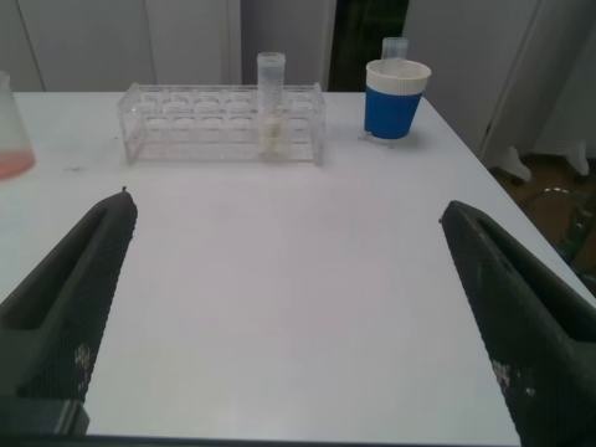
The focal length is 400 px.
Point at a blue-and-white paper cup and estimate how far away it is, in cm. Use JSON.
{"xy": [395, 91], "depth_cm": 48.2}
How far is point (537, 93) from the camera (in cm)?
156.2
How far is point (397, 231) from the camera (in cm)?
38.7
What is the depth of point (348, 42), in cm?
253.2
